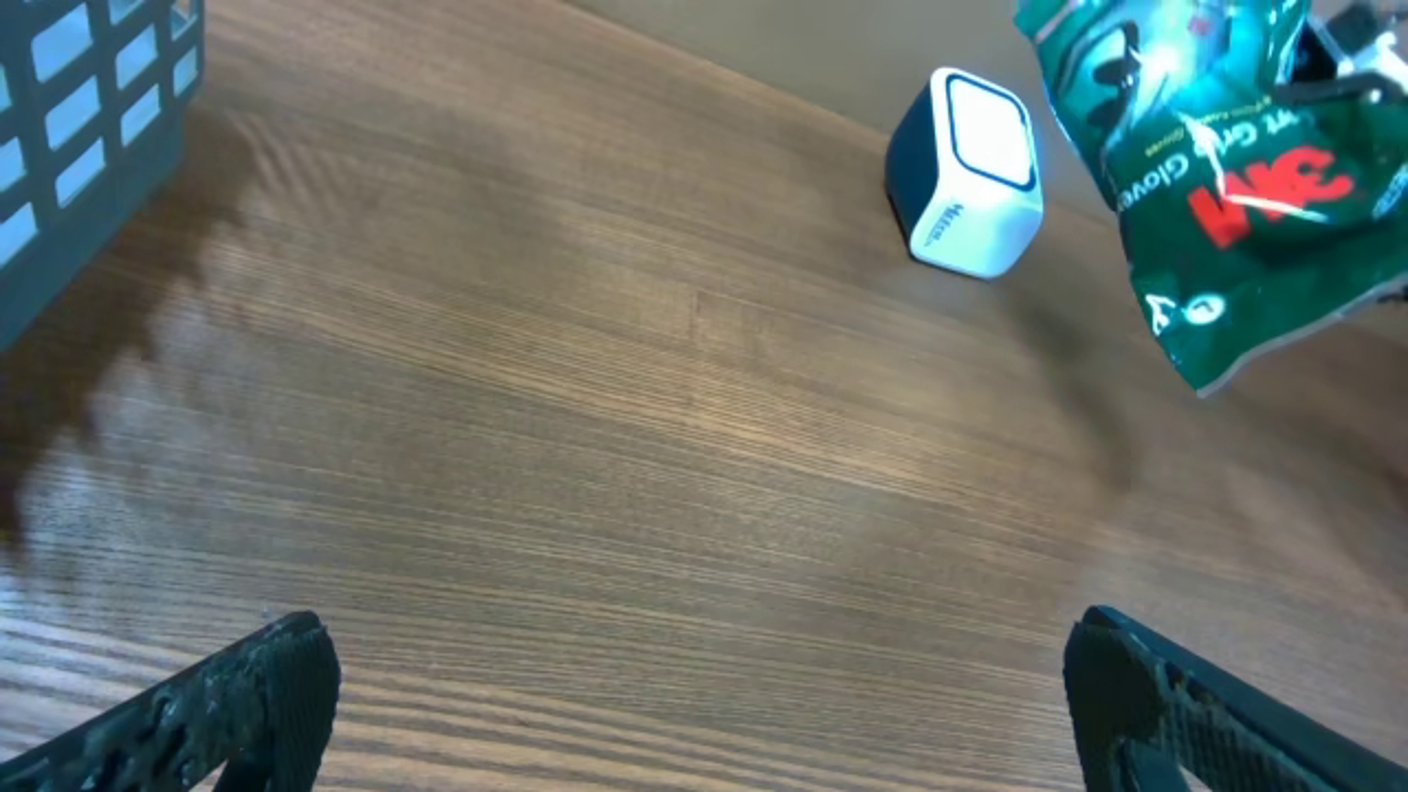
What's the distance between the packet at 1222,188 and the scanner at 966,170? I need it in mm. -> Estimated: 165 millimeters.
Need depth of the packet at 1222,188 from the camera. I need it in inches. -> 12.7 inches or so.
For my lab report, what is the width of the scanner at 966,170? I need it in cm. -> Approximately 10.2 centimeters.
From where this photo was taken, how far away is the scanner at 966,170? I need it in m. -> The depth is 0.465 meters.
